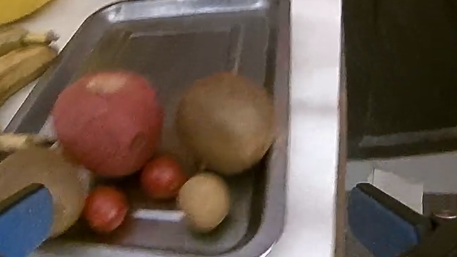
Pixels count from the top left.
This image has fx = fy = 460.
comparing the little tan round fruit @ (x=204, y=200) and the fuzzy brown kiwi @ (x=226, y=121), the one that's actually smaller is the little tan round fruit.
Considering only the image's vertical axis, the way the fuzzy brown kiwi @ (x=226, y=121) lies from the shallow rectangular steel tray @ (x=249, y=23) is down.
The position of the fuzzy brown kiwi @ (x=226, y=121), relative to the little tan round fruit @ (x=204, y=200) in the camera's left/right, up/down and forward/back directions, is 1.2 cm right, 4.0 cm up and 1.9 cm forward.
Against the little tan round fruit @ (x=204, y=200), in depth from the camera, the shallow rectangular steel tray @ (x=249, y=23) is farther.
